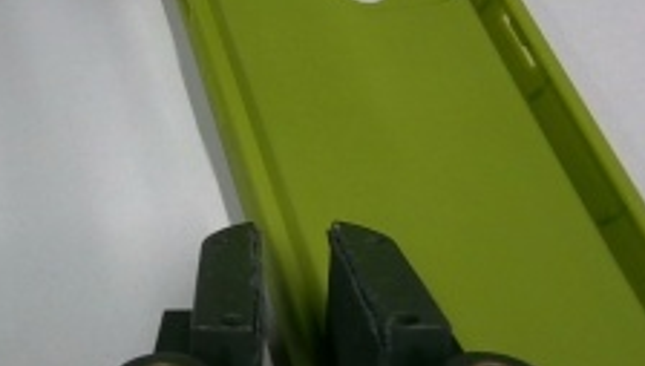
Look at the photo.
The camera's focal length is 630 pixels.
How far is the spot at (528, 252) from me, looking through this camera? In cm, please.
13.5 cm from the camera.

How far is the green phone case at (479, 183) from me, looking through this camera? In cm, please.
14.2 cm from the camera.

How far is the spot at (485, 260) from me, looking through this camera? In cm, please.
13.2 cm from the camera.

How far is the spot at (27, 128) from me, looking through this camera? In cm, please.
12.6 cm from the camera.

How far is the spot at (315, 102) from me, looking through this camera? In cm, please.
14.5 cm from the camera.

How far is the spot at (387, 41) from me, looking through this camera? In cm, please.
15.8 cm from the camera.

